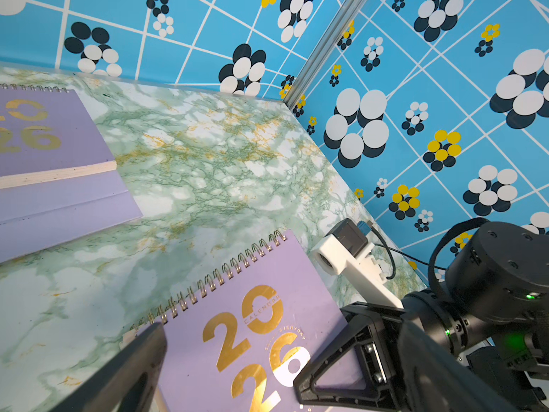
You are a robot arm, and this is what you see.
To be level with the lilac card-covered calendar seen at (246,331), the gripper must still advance 6.8 centimeters.
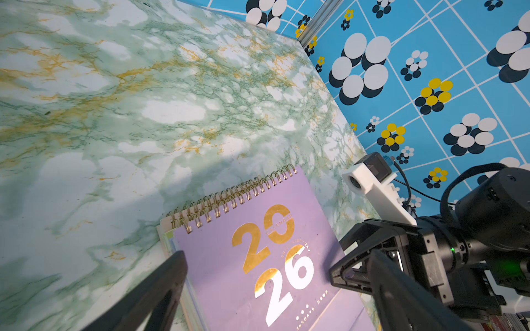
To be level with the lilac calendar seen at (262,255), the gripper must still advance 5.6 centimeters.
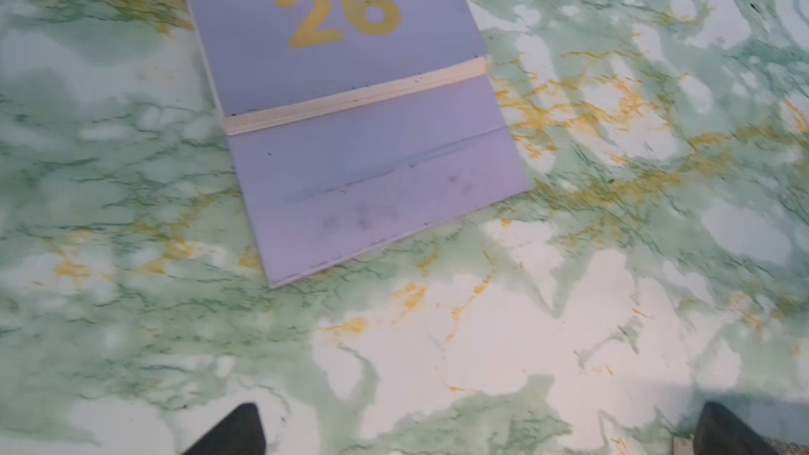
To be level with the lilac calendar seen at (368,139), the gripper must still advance 17.3 centimeters.
